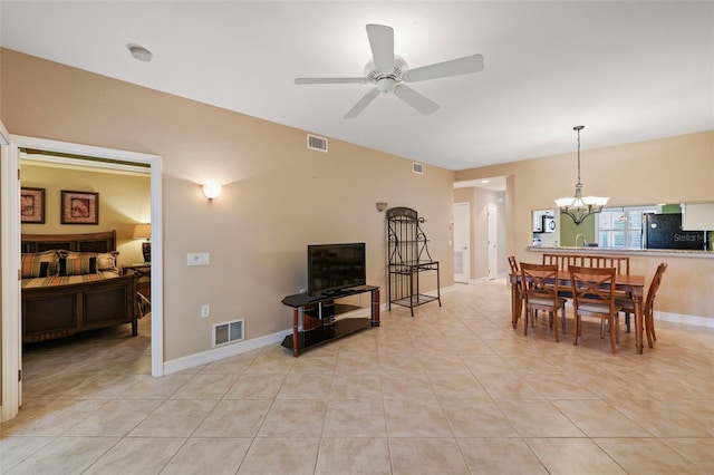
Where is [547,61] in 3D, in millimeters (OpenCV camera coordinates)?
(1596, -1474, 2375)

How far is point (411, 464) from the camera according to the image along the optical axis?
1.71 m

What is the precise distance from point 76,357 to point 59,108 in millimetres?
2660

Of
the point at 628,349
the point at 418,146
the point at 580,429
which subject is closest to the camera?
the point at 580,429

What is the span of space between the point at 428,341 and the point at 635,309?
2.33 meters

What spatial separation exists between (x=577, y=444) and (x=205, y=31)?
3.76 m

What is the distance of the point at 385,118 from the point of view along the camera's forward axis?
3551 mm

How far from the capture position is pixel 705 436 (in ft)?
6.23

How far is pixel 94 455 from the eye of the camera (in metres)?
1.79

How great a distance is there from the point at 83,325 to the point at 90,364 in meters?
0.79

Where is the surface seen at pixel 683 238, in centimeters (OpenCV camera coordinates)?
(500, 1, 434)

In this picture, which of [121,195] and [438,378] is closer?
[438,378]

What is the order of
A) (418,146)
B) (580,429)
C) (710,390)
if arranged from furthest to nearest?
(418,146)
(710,390)
(580,429)

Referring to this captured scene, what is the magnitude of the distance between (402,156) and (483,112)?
81.2 inches

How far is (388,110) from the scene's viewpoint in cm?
331

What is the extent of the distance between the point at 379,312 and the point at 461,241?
4.17 m

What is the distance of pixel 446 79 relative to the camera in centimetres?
260

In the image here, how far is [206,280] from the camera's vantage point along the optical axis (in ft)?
10.2

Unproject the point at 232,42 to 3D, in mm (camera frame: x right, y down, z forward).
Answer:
(-926, -1449, 2107)

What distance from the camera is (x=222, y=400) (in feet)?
7.82

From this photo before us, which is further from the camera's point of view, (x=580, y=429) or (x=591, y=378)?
(x=591, y=378)

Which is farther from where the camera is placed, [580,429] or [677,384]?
[677,384]

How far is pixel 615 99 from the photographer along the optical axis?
122 inches
